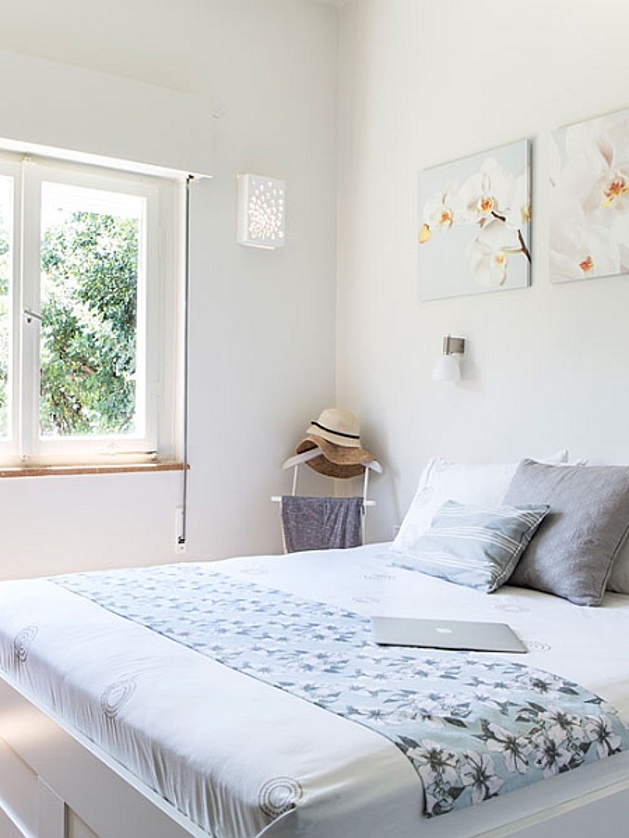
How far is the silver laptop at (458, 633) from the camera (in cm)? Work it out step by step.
Edges: (370, 631), (520, 638)
Real span ~ 35.2 cm
Span in the image = sqrt((520 - 370)**2 + (638 - 631)**2) = 150 px
Focal length ~ 830 px
Distance = focal length * real span / span in the image = 830 * 35.2 / 150 = 194.8 cm
